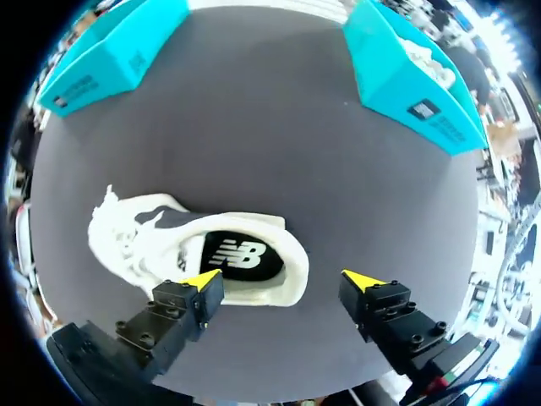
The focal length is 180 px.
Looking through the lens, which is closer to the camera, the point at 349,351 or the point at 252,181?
the point at 252,181

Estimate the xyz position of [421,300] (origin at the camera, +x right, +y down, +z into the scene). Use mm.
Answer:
(331, 221, 283)

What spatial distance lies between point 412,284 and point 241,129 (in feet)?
1.405

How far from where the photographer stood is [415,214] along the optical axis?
0.902ft

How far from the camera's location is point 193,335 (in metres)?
0.063

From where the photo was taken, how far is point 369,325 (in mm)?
65

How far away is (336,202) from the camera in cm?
24.2

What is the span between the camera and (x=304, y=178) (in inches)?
9.22

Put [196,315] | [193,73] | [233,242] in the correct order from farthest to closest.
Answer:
1. [193,73]
2. [233,242]
3. [196,315]

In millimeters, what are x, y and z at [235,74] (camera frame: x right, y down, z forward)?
(-75, -213, 218)

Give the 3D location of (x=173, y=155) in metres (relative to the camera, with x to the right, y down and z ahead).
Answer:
(-0.148, -0.072, 0.203)

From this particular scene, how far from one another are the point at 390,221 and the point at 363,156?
0.117 m

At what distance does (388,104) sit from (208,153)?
302 millimetres

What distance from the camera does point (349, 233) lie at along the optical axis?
245 mm

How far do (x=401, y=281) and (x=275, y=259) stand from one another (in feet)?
0.876

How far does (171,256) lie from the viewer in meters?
0.131

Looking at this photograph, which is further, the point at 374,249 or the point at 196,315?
the point at 374,249

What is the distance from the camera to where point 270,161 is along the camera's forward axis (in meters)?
0.227

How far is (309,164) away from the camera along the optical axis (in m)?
0.236

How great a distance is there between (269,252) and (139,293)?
226 mm

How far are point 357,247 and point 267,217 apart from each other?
0.144 meters

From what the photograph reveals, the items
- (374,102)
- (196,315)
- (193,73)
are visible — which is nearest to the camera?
(196,315)

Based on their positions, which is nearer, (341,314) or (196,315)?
(196,315)
